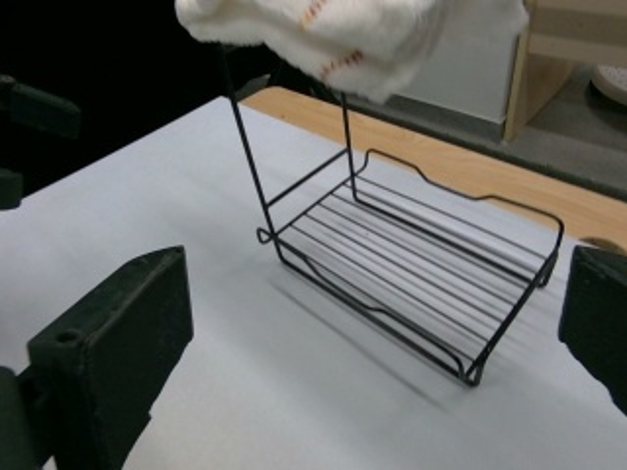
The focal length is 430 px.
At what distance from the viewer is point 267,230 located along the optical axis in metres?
0.429

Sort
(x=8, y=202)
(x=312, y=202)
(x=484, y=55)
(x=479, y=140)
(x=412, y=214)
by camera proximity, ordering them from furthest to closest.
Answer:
(x=479, y=140)
(x=484, y=55)
(x=312, y=202)
(x=412, y=214)
(x=8, y=202)

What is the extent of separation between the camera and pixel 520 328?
308 millimetres

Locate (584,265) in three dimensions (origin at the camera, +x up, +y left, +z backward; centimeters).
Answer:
(-0.6, -5.6, -8.5)

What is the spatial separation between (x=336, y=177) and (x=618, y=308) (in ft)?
1.334

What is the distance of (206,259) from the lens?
0.412 meters

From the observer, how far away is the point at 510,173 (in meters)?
0.463

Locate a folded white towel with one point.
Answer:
(353, 34)

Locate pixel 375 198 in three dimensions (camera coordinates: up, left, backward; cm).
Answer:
(3.7, -6.4, -43.7)

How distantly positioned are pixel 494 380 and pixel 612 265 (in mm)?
232

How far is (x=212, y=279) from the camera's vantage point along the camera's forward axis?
1.288 feet

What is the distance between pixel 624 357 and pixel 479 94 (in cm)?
157.1

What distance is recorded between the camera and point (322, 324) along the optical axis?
33.9cm

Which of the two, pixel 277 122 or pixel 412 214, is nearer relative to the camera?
pixel 412 214

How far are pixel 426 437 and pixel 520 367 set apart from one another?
0.274 feet

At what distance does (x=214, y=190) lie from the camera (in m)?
0.491

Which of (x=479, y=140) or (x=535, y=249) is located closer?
(x=535, y=249)

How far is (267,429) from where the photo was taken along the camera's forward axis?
0.284m
